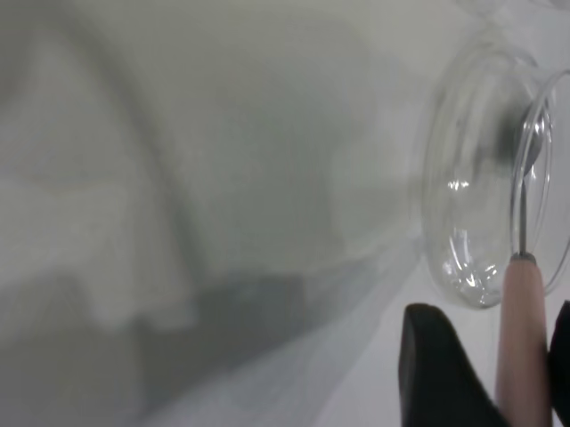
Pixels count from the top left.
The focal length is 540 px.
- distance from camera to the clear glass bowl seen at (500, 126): 20 centimeters.
